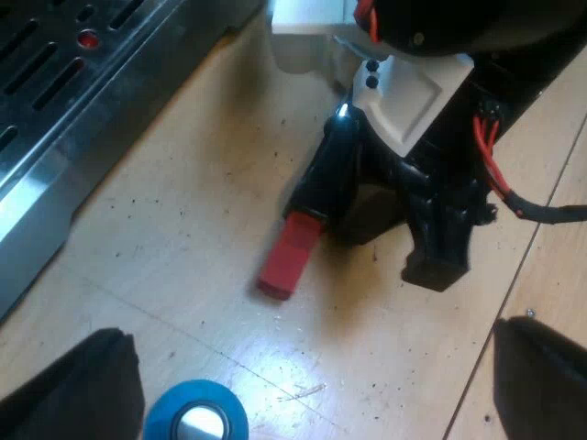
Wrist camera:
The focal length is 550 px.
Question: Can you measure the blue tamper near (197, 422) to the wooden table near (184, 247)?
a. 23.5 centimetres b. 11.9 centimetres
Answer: b

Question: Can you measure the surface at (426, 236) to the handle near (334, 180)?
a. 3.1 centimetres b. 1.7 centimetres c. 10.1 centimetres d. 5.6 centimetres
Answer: c

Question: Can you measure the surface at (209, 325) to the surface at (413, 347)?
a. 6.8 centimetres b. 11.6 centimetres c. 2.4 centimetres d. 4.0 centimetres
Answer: b

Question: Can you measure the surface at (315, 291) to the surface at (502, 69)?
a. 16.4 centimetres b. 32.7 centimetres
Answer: a

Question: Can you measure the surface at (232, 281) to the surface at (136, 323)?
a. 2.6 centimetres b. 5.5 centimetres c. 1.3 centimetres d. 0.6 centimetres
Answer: b

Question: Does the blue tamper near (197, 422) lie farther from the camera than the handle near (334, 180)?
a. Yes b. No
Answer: b

